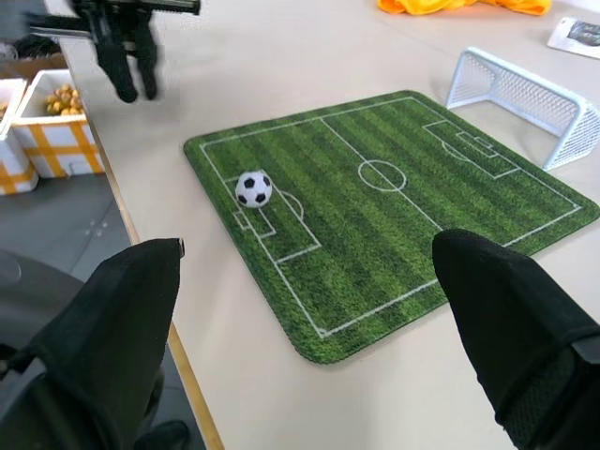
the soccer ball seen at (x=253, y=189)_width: 22 mm
